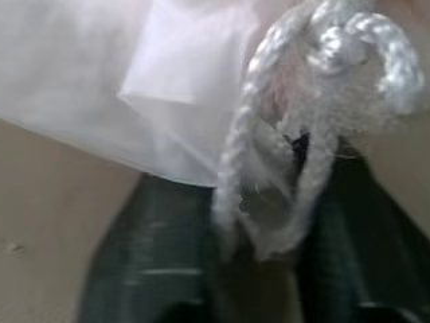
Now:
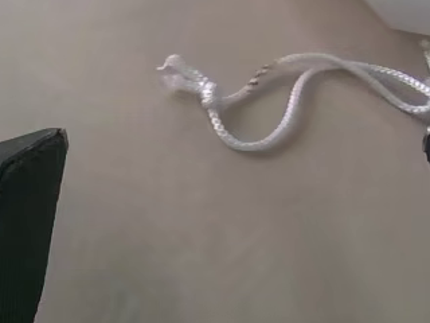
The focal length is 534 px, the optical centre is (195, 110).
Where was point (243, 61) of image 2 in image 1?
out of view
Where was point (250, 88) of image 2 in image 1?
out of view
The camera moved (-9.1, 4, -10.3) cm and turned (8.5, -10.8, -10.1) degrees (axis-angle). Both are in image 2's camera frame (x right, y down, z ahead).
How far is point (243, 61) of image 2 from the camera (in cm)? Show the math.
Same point in image 1: out of view, so can't triangulate
Estimated depth ≈ 18.3 cm
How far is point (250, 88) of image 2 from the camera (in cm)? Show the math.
Same point in image 1: out of view, so can't triangulate
Estimated depth ≈ 17.4 cm
